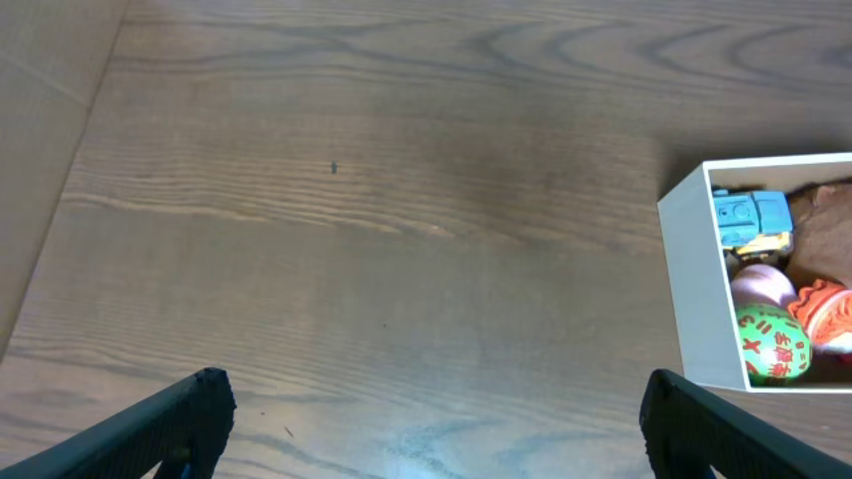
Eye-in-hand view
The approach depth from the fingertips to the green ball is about 19.0 centimeters.
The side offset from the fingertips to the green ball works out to 26.4 centimeters right.
